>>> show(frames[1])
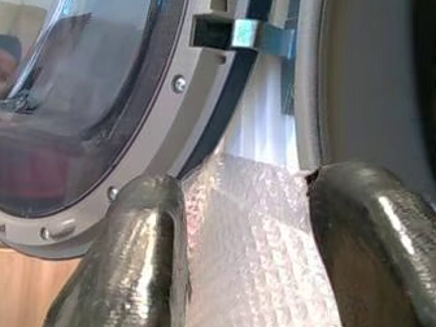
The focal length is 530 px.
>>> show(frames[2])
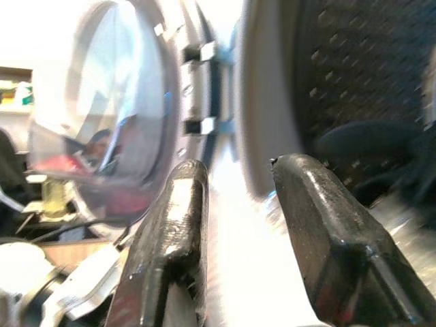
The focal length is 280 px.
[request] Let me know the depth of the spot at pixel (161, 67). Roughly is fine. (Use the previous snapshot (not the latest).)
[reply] about 32 cm
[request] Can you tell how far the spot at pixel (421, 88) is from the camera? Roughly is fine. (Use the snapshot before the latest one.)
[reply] about 30 cm
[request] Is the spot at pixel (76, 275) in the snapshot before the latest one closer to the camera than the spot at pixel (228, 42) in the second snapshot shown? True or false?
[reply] true
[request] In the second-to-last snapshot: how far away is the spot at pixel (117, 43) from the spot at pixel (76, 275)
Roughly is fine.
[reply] about 29 cm
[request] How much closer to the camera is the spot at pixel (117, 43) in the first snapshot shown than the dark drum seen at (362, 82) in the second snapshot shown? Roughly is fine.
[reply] 9 cm
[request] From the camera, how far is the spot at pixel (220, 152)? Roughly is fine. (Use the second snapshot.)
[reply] about 33 cm
